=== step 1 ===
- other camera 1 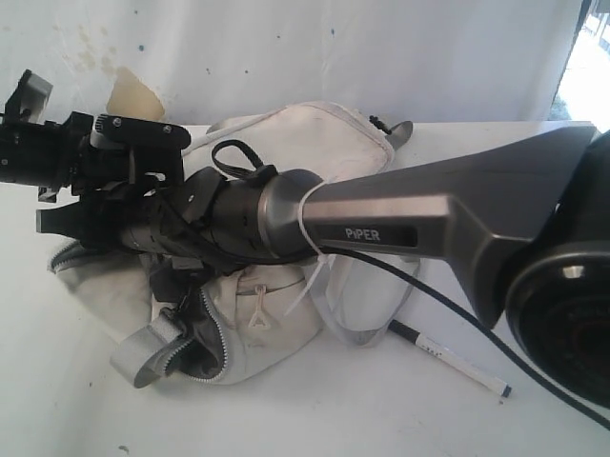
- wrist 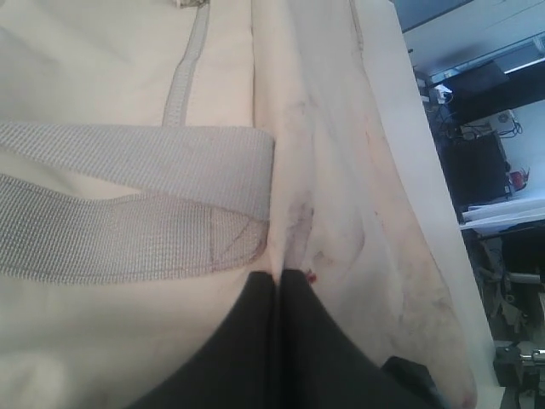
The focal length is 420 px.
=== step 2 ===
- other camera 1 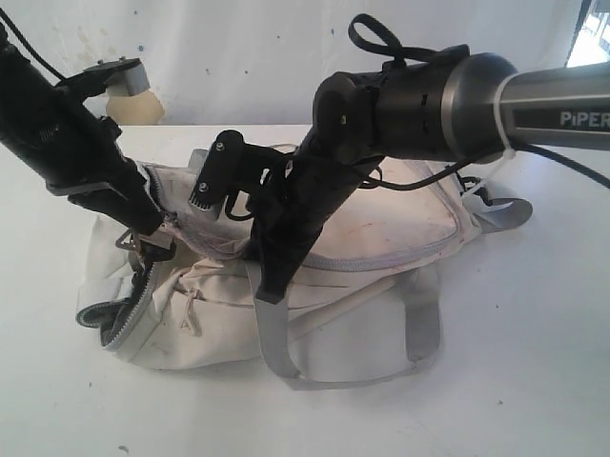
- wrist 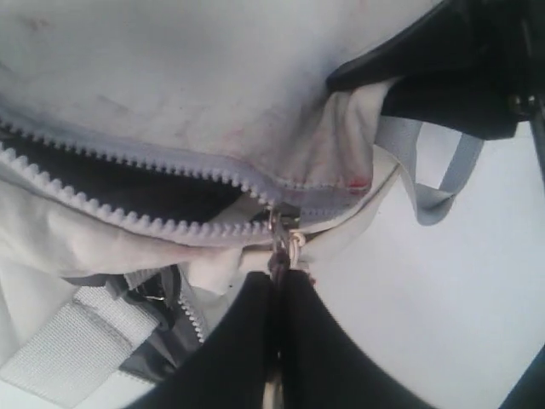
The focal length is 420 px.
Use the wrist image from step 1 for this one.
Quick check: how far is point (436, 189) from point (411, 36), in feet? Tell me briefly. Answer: Best guess: 5.3ft.
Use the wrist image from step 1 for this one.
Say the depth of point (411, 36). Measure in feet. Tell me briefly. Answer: Close to 6.7ft.
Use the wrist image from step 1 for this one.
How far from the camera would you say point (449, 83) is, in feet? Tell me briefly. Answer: The camera is 9.1ft from point (449, 83).
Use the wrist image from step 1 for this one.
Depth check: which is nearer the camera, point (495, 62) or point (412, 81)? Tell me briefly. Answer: The nearer one is point (412, 81).
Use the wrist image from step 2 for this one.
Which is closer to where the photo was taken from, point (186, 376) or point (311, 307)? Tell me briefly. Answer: point (186, 376)
